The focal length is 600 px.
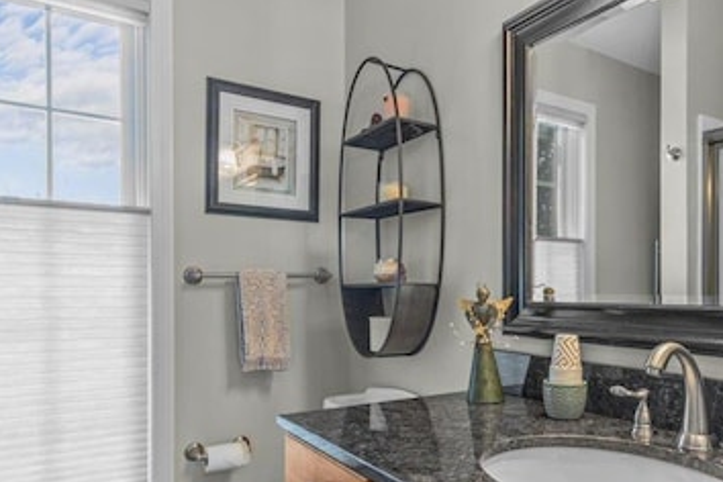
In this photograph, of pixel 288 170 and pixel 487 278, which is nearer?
pixel 487 278

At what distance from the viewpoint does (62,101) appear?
2.14 meters

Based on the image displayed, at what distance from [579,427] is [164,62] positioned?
70.6 inches

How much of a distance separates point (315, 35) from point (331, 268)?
0.92 m

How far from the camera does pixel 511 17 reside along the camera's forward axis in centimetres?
160

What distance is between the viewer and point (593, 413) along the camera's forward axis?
123 cm

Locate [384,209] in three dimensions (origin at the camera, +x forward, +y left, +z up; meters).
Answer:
(1.99, -0.09, 0.10)

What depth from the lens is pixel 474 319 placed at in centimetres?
143

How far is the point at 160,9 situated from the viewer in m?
2.21

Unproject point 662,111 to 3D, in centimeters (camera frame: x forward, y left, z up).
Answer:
(116, -60, 26)

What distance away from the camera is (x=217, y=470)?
2.09 metres

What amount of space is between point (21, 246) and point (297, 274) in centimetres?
86

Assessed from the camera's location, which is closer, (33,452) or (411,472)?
(411,472)

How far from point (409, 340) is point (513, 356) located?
48cm

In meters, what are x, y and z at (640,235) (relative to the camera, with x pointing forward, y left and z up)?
(1.19, -0.58, 0.01)

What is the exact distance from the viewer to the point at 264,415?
2249 millimetres

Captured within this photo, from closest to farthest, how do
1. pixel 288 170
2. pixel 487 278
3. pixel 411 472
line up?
pixel 411 472 → pixel 487 278 → pixel 288 170

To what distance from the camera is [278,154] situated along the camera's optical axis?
2.38 meters

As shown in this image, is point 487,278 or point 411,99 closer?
point 487,278

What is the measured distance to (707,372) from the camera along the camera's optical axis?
103 cm

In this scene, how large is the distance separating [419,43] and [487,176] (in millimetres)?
585

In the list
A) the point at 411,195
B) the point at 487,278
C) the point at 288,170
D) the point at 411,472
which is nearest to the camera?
the point at 411,472

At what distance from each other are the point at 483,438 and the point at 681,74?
2.63 ft
